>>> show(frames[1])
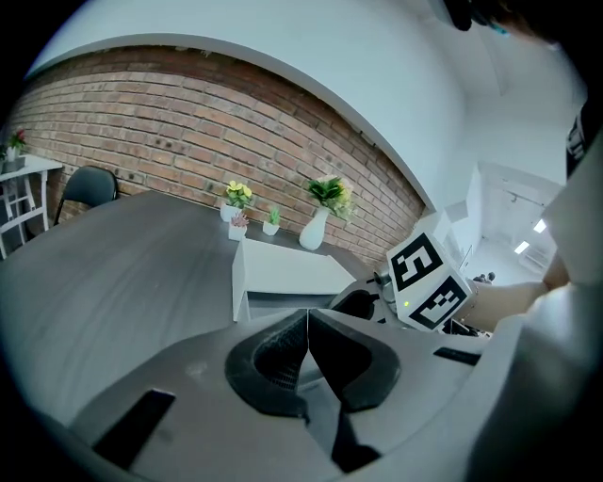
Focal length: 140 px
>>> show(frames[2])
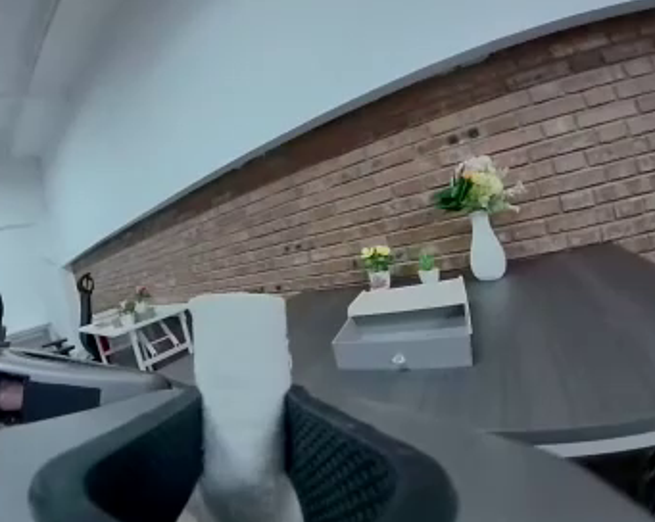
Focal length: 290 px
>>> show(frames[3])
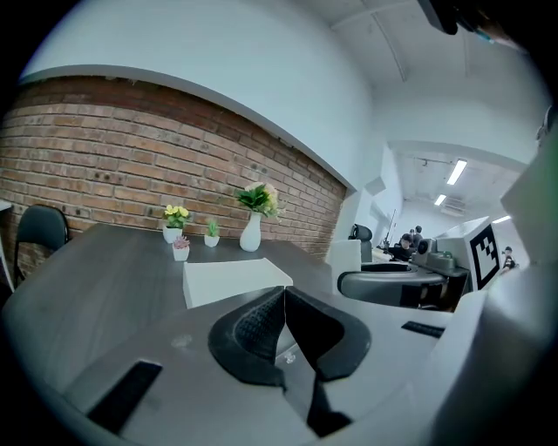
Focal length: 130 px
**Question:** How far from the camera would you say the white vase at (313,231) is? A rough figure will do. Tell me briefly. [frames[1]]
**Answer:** About 61 cm from the camera.

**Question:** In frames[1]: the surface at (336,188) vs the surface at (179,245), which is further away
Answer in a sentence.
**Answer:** The surface at (336,188) is the more distant one.

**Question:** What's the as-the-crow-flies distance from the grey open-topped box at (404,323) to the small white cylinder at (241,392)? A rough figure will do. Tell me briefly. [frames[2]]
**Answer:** Estimated: 56 cm.

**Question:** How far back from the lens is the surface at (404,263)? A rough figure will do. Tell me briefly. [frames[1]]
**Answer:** Roughly 14 cm.

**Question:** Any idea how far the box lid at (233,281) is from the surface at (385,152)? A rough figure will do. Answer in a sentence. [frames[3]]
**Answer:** That's roughly 180 cm.

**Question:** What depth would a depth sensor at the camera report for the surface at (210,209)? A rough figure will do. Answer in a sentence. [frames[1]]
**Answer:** Its depth is about 54 cm.

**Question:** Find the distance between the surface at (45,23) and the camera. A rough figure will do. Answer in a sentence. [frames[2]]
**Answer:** That's 105 cm.

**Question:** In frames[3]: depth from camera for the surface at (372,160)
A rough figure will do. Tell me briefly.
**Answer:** Around 119 cm.

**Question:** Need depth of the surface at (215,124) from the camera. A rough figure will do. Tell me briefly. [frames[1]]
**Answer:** Roughly 43 cm from the viewpoint.

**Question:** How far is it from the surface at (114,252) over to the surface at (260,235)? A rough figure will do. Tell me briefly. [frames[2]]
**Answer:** Around 164 cm, point to point.

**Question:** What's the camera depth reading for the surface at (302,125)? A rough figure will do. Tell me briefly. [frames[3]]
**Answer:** Depth: 68 cm.

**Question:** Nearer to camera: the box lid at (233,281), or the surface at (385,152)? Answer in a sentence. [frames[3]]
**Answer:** That would be the box lid at (233,281).

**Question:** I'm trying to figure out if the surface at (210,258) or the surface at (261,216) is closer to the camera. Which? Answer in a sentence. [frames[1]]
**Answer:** The surface at (210,258) is closer.

